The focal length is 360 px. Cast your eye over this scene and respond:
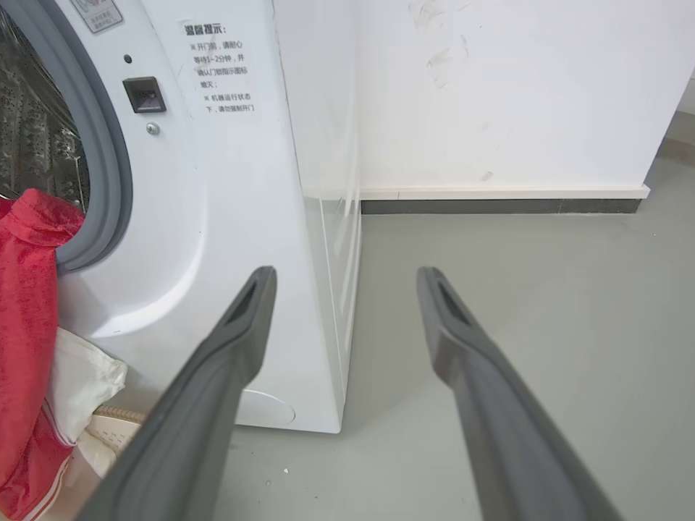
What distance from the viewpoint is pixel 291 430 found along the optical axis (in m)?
0.534

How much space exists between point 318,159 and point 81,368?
0.373m

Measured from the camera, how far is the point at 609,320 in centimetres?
64.2

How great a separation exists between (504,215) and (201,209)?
822mm

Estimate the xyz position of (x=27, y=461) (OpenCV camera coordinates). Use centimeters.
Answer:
(-36.6, 23.0, 38.7)

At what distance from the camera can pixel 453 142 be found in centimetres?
80.6

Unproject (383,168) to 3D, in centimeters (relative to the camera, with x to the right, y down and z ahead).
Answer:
(8.6, -22.8, 87.2)

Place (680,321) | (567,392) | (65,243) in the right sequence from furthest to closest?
(680,321), (567,392), (65,243)

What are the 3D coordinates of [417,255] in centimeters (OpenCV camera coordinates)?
(15.9, -1.3, 82.0)

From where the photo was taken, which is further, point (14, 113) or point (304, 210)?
point (14, 113)

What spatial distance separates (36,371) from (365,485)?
0.411 m

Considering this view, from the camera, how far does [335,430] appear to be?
49.9cm

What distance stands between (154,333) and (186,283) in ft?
0.320

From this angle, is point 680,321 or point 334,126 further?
point 680,321

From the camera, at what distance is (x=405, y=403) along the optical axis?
555 mm

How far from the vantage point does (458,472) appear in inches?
18.69

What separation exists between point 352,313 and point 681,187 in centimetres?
98.4

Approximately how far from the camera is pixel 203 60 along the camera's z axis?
193 millimetres

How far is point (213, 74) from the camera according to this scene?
0.197 meters

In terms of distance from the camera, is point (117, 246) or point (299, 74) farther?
point (117, 246)

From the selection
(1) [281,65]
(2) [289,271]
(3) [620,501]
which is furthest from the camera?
(3) [620,501]

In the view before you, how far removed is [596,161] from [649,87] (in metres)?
0.166

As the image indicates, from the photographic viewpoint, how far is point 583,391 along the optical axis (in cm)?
54.6
